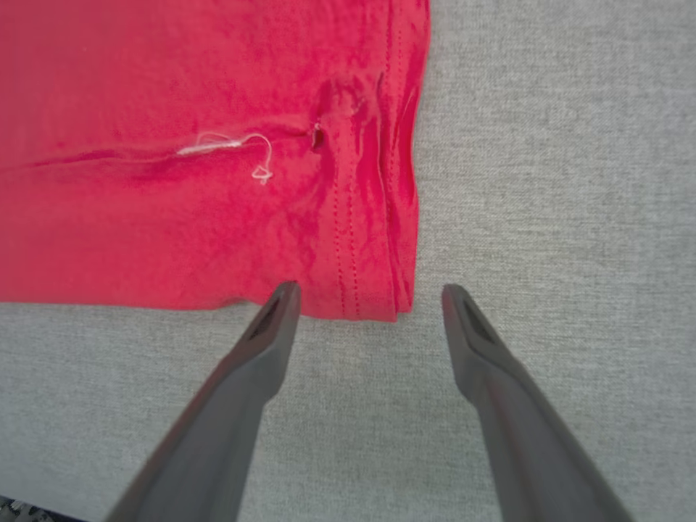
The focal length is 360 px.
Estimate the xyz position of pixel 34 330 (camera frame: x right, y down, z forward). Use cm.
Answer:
(-15.6, 3.4, 17.5)

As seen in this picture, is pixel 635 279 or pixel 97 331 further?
pixel 97 331

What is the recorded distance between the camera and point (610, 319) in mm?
123

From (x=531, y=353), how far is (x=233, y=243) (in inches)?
4.80

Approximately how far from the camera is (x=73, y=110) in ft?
0.544

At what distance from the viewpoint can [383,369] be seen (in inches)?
5.52

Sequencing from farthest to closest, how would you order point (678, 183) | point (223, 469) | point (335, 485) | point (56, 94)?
point (56, 94)
point (335, 485)
point (678, 183)
point (223, 469)

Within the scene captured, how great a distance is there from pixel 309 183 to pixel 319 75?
44mm

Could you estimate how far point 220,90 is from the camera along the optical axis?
15.0 cm

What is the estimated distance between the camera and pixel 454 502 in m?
0.137

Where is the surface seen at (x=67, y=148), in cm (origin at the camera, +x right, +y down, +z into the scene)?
(-13.1, -5.2, 16.4)

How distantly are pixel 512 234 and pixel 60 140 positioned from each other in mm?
205

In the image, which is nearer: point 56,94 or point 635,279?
point 635,279

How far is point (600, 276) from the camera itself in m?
0.124

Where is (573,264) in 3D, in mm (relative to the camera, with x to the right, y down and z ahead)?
(81, 1, 125)

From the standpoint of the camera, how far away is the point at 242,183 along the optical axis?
0.459 ft

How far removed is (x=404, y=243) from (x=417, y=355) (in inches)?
1.71

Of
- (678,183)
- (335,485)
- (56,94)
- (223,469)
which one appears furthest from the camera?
(56,94)

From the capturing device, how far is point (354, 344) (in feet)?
0.466

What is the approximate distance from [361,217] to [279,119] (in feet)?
0.170

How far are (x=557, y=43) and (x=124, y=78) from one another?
0.184 meters

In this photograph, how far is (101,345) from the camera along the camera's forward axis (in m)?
0.166

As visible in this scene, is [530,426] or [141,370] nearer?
[530,426]
